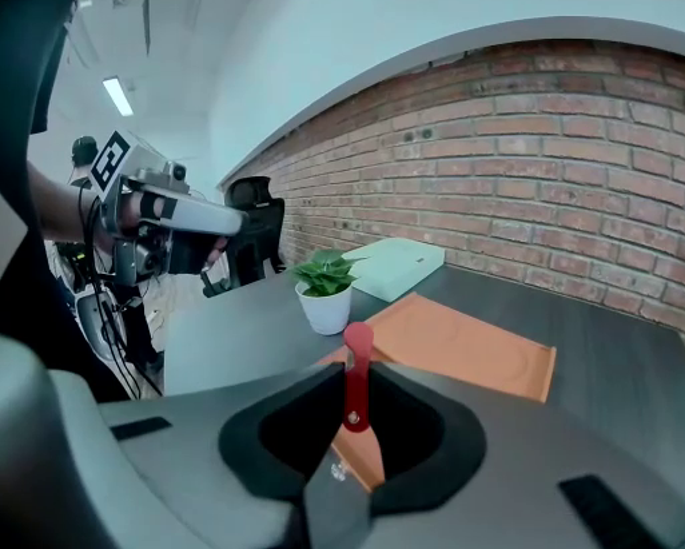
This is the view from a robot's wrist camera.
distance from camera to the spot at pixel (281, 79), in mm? 842 mm or so.
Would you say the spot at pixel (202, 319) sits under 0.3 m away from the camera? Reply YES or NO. NO
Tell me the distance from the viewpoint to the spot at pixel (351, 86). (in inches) Its depth is about 23.2 in.
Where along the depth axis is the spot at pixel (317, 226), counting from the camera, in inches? The spot at pixel (317, 226) sits about 49.6 in away.
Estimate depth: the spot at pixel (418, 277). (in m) The camera is 0.564 m from the spot at pixel (418, 277).
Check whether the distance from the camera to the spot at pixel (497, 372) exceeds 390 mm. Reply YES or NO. NO
